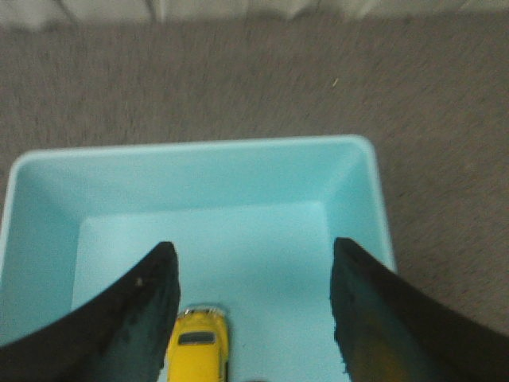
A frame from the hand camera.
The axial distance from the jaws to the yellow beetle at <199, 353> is 4.6 inches.
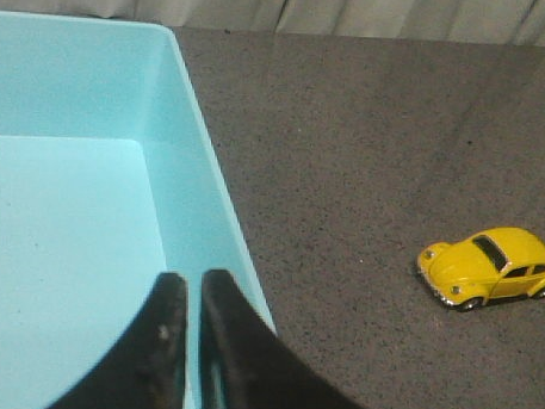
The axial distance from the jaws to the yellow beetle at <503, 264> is 10.1 inches.
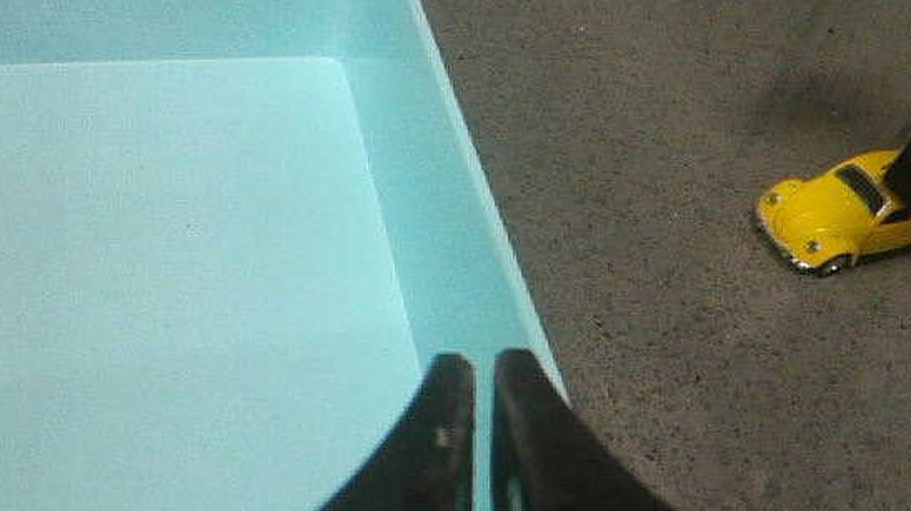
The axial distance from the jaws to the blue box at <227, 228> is 8.9 inches.
